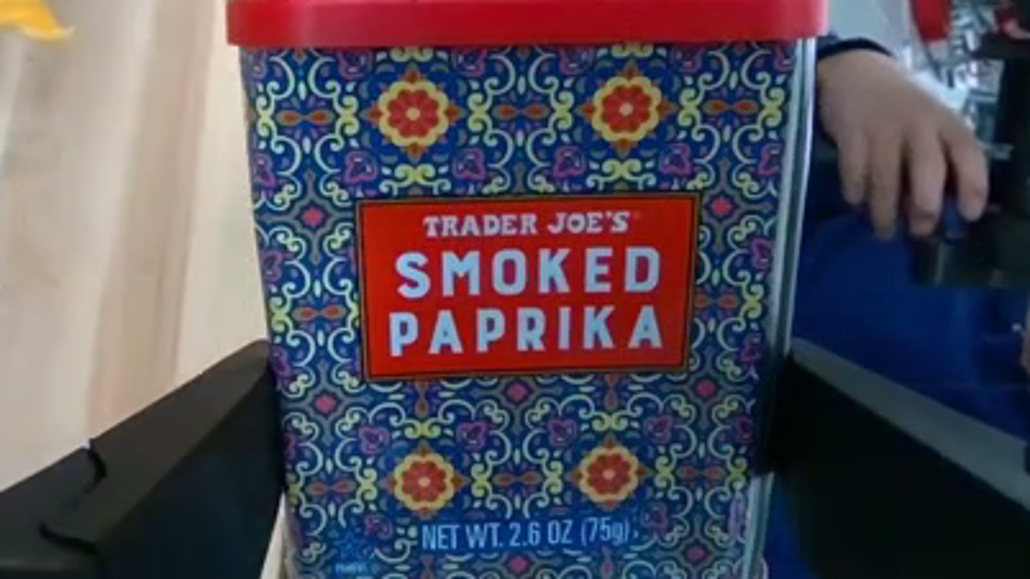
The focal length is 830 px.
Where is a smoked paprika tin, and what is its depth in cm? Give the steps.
Pixel: (531, 126)
Endpoints: (265, 293), (787, 312)
Size in pixels = √((787 − 265)² + (312 − 293)²) = 522 px
Actual size ≈ 5.8 cm
Distance = focal length × actual size / size in pixels = 830 × 5.8 / 522 = 9.2 cm
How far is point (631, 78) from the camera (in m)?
0.08
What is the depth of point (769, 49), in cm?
8.4
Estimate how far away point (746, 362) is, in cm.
9.3
